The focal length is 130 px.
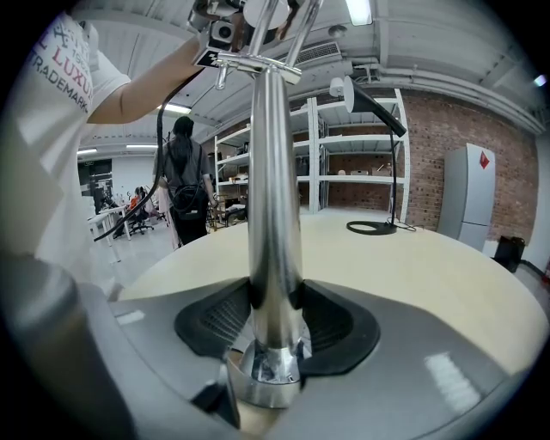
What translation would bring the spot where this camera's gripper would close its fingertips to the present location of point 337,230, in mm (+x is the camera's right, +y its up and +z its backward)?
(219, 3, -338)

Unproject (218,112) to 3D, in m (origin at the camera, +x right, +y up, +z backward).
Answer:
(-1.422, 2.490, -2.403)

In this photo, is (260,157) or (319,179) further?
(319,179)

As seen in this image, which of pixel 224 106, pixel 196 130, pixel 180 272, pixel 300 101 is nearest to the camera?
pixel 180 272

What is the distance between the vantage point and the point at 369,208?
1.639 m

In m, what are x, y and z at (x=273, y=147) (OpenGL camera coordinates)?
(-0.003, 0.040, -0.070)

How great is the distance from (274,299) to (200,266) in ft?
0.718

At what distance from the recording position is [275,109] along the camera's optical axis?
0.068m

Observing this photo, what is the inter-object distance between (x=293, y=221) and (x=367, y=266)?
0.248 metres

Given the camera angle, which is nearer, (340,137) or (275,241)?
(275,241)

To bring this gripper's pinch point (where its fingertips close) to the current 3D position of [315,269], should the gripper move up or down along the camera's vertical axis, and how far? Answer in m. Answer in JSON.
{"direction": "down", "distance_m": 0.047}

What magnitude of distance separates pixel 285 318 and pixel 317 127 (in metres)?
1.603

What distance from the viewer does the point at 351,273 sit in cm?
21.1

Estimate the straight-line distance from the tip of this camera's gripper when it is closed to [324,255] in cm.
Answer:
21.0

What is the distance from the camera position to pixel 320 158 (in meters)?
1.394

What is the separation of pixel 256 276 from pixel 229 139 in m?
2.512

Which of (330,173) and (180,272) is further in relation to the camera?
(330,173)

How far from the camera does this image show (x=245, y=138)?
2.029 metres

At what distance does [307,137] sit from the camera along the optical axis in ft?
6.006

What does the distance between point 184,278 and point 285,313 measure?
20.4 centimetres

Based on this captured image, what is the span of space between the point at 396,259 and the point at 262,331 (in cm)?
32.9

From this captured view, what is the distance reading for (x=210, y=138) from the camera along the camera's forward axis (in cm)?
312.1

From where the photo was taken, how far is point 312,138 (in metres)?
1.268

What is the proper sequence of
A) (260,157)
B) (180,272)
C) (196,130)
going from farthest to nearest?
1. (196,130)
2. (180,272)
3. (260,157)

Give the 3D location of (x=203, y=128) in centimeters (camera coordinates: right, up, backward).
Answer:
(-223.8, 263.0, -307.1)

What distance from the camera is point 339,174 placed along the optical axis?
1284 millimetres

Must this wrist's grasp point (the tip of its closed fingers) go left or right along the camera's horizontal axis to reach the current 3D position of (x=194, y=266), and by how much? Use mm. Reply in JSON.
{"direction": "left", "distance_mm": 164}
